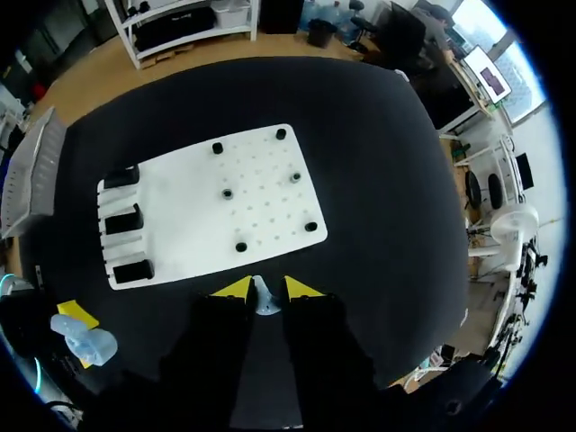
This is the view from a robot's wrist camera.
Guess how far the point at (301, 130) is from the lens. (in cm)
24.3 centimetres
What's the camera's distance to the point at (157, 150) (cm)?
21.6 centimetres
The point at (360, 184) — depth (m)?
0.240 metres
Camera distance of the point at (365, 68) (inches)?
11.8 inches
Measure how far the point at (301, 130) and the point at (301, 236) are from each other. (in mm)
142 millimetres
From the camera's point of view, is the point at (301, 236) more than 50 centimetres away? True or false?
false
